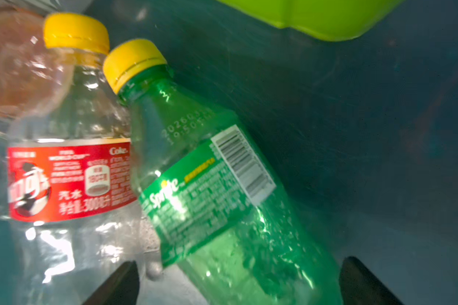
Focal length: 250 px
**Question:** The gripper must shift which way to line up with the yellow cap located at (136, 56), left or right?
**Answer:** left

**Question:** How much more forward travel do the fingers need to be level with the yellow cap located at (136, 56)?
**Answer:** 5.8 centimeters

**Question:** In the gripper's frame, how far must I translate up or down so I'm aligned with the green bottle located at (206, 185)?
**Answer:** up: 2.8 centimeters

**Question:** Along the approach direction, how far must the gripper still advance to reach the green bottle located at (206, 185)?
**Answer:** 1.4 centimeters

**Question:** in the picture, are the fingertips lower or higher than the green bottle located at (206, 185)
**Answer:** lower

